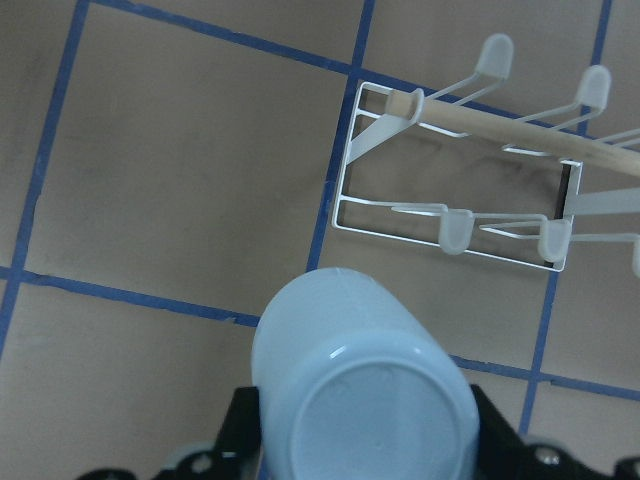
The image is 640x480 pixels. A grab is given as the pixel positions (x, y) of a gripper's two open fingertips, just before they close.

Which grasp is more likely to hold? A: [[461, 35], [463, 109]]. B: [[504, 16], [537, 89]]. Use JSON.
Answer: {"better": "A", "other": "misses"}

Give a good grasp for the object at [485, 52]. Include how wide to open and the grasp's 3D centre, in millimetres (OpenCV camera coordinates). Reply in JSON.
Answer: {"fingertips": [[454, 43], [493, 107]], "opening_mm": 49, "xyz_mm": [100, -109, 305]}

